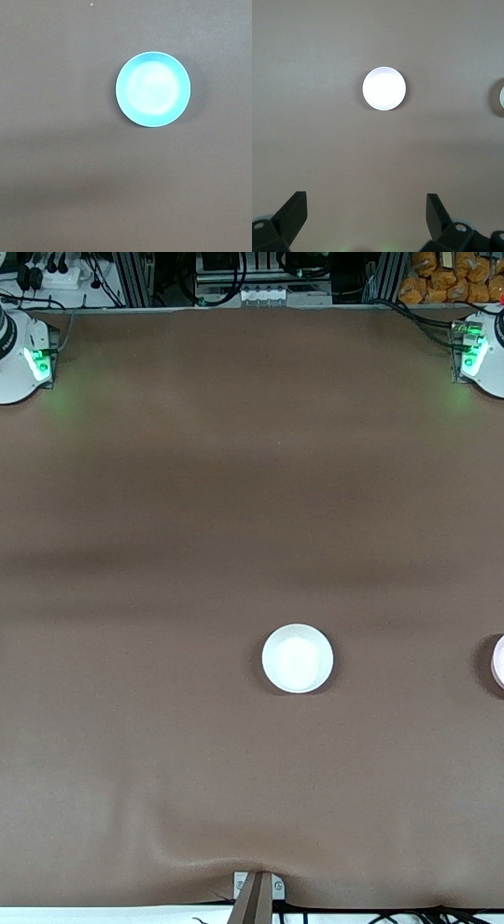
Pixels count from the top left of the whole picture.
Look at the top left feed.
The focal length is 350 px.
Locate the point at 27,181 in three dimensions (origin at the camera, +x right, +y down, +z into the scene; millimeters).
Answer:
(-178, 102, 635)

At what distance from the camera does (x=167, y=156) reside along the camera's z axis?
24.28 inches

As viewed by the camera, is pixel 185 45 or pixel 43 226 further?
pixel 43 226

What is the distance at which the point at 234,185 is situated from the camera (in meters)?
0.62

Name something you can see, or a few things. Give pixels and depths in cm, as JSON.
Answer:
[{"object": "blue bowl", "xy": [153, 89], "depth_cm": 59.2}]

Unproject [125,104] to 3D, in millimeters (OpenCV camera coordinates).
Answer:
(0, -36, 589)

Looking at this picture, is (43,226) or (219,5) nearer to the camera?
(219,5)

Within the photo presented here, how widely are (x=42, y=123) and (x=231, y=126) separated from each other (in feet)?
1.10

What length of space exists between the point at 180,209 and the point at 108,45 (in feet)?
1.05

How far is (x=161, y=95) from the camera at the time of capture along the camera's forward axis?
592 mm

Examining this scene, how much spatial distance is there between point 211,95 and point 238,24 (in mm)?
127

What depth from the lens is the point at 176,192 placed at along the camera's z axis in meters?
0.62

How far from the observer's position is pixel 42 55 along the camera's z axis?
0.60 m

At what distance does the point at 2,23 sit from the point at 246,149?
0.47 metres

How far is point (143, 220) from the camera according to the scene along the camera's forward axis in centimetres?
63.3

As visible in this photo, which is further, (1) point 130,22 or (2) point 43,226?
(2) point 43,226

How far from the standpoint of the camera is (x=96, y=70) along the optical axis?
603mm

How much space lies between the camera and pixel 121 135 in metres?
0.62
